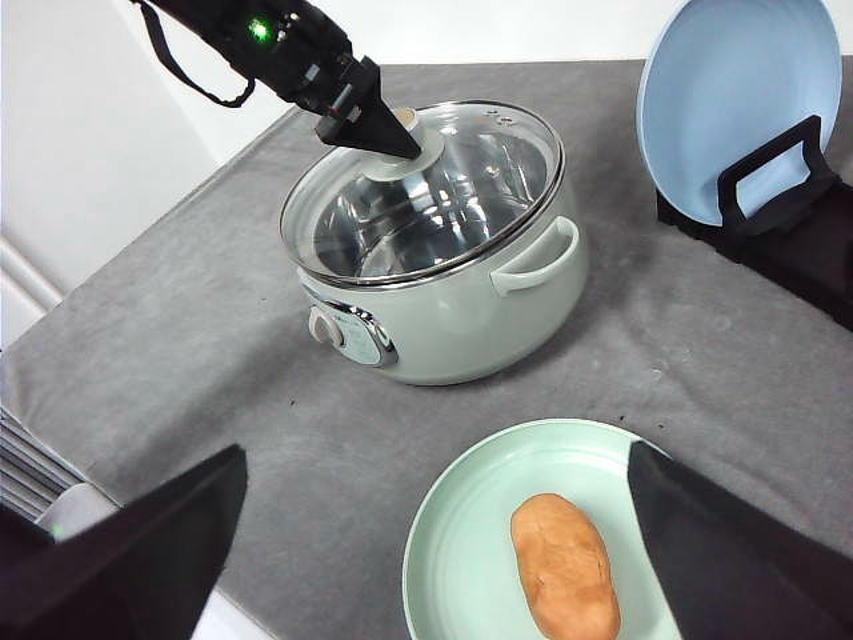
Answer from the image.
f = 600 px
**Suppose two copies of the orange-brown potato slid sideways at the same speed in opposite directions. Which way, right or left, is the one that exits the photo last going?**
left

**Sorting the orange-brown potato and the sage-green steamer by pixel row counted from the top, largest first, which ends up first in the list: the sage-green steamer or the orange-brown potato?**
the orange-brown potato

